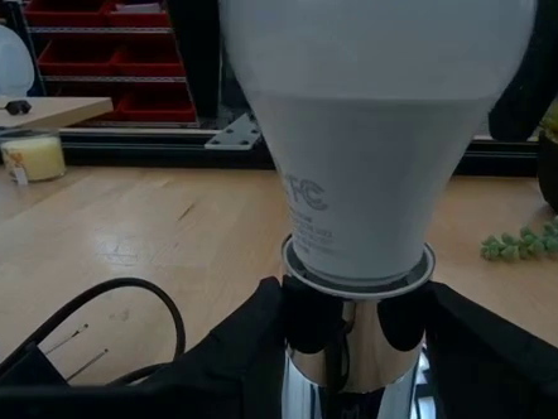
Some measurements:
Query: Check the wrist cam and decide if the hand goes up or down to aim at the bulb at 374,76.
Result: up
